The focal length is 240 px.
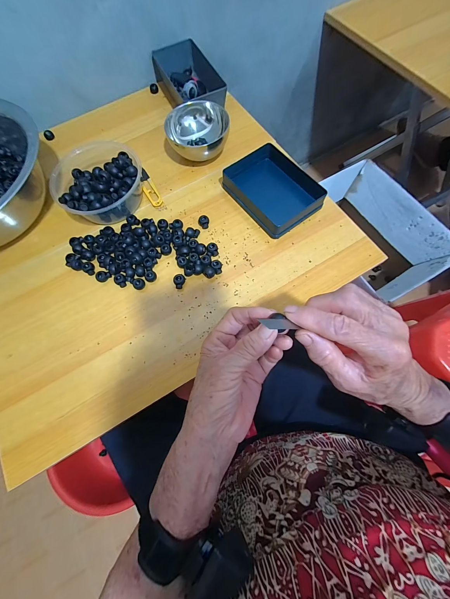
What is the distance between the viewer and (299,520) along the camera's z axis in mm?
241

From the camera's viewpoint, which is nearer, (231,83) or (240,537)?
(240,537)

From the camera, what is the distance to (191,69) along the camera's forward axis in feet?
1.710

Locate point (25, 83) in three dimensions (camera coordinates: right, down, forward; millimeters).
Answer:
(-357, -385, 427)

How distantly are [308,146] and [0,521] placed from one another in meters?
1.604

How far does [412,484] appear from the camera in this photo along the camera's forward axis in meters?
0.276

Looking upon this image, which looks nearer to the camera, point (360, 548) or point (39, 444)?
point (360, 548)

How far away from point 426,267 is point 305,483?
0.665m

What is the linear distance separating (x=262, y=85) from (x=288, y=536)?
92.5 centimetres

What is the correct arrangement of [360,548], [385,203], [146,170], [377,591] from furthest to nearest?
[385,203] → [146,170] → [360,548] → [377,591]

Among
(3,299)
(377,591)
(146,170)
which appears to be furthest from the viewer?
(146,170)

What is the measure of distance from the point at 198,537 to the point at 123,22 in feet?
2.467

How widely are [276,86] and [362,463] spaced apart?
89.8cm

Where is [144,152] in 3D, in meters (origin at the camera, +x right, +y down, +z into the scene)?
(-0.155, -0.283, 0.459)

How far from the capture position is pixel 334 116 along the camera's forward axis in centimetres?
93.0

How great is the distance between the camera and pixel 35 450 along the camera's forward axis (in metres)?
0.297

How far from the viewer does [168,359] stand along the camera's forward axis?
33.2cm

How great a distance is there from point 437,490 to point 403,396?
0.171 m

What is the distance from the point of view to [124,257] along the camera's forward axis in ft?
1.242

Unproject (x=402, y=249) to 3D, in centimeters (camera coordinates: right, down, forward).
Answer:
(54.8, -15.5, 73.9)

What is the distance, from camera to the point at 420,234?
26.77 inches

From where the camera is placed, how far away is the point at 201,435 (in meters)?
0.200

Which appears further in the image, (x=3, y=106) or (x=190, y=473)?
(x=3, y=106)
